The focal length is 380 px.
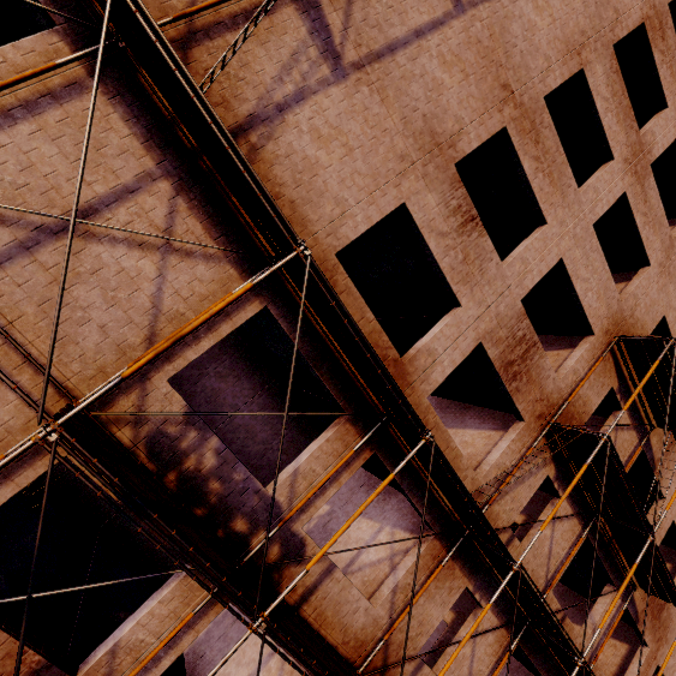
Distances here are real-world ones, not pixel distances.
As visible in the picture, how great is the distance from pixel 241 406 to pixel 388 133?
1093cm

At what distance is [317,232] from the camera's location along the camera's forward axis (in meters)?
7.84

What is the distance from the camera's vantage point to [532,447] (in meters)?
10.4

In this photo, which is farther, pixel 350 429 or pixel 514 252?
pixel 514 252

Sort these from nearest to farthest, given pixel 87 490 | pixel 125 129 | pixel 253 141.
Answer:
pixel 125 129 → pixel 253 141 → pixel 87 490

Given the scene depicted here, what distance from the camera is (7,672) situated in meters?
5.79

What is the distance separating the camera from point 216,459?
23.1 feet

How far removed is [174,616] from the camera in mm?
6772

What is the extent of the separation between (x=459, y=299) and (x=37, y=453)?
8.78 meters

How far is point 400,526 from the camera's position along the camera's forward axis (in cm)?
1065

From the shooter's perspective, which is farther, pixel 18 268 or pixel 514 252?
pixel 514 252

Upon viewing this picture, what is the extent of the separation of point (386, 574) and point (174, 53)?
11.2 metres

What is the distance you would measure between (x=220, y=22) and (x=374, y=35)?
3.24 m

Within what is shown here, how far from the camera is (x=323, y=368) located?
26.0 feet

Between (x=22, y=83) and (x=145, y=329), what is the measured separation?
3.86 metres

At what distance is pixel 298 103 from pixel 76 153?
3.96 meters

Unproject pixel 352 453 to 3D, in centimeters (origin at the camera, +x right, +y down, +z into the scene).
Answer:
(31, 243, 796)

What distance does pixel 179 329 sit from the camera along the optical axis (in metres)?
6.52

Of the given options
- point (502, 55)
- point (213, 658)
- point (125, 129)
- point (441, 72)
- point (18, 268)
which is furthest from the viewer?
point (213, 658)

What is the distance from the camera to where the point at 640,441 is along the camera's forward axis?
13241 millimetres

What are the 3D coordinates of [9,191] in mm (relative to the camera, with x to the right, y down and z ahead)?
(-4736, -2097, 5784)

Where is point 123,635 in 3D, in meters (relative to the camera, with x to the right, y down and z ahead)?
(-3.61, 5.03, 6.44)

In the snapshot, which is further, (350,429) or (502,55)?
(502,55)
